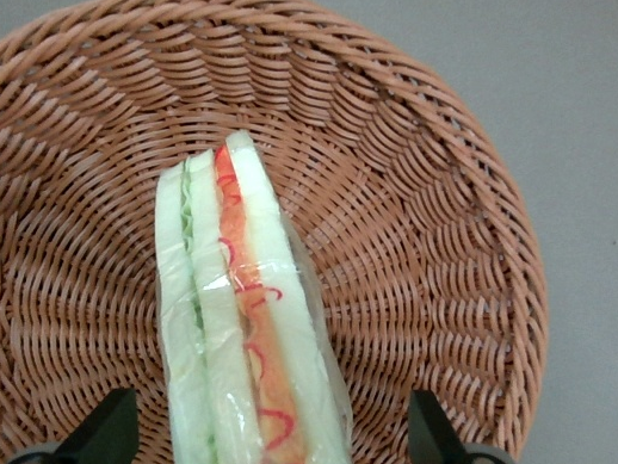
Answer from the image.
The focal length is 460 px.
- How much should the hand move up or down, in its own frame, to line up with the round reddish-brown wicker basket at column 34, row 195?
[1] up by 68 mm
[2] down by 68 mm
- 1
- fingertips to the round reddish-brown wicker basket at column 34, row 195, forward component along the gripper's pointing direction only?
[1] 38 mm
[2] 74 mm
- 2
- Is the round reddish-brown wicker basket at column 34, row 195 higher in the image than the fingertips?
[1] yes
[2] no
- 1
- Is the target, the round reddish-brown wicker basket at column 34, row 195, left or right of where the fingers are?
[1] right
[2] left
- 2
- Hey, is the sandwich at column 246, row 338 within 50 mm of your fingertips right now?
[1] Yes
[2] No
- 1
